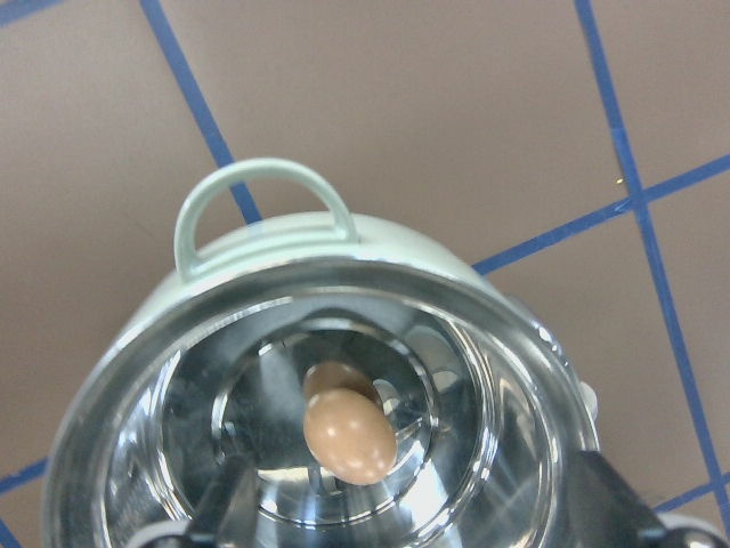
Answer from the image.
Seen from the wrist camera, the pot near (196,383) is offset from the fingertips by 10.7 cm left.
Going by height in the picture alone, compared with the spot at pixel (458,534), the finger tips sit higher.
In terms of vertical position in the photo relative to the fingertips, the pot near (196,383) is further up.
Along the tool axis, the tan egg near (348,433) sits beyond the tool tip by 10.1 cm.
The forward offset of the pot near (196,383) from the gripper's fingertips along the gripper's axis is 12.9 cm.
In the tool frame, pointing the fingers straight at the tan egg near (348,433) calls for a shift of 2.2 cm left and 3.2 cm down.
